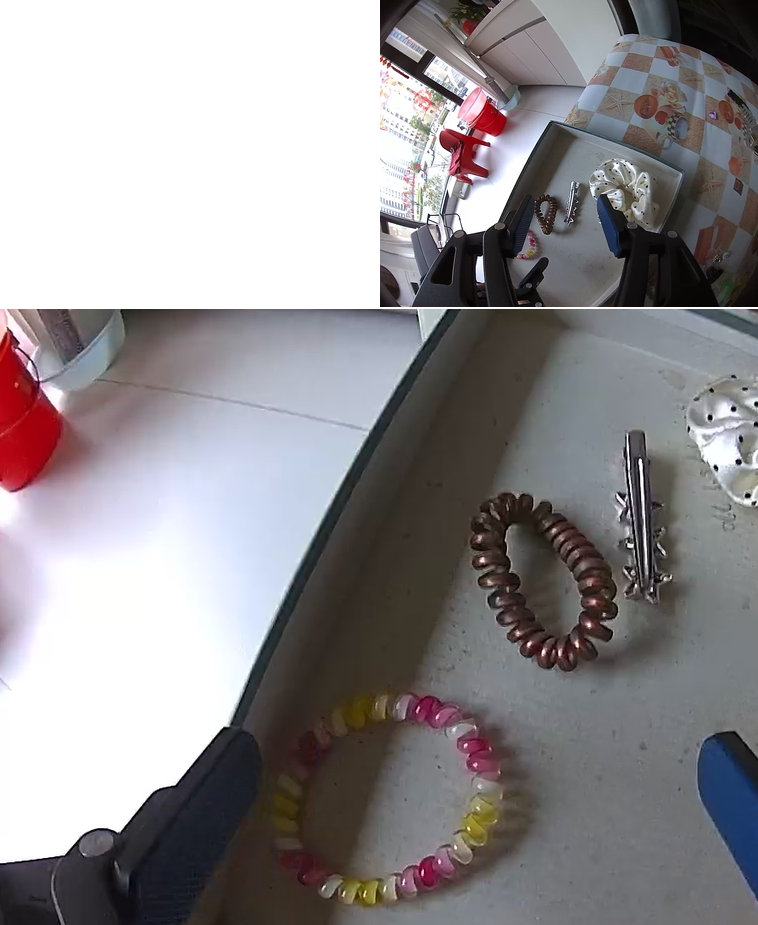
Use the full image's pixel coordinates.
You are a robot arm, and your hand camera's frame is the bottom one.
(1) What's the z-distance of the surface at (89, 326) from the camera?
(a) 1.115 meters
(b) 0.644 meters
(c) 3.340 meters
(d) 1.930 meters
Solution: a
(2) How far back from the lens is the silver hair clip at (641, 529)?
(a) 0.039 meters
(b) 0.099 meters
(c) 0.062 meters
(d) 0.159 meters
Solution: d
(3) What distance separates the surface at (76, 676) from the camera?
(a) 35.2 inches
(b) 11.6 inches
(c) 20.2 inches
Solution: a
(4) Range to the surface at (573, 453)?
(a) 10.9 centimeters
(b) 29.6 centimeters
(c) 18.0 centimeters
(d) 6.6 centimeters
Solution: c
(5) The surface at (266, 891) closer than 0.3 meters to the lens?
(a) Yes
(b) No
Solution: a
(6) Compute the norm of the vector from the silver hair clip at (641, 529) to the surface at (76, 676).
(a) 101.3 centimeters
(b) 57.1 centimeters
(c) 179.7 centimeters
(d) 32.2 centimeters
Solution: a
